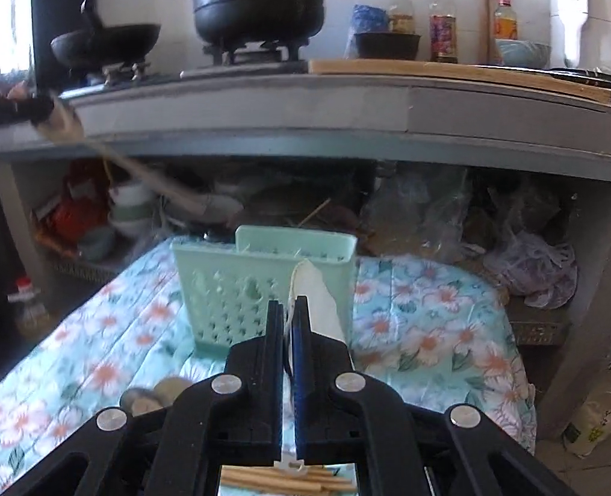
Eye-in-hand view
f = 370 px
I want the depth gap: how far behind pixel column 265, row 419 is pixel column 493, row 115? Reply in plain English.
It's 31 cm farther away.

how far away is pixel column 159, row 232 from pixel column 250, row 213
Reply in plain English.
I get 23 cm.

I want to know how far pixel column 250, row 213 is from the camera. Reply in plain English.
It's roughly 82 cm from the lens.

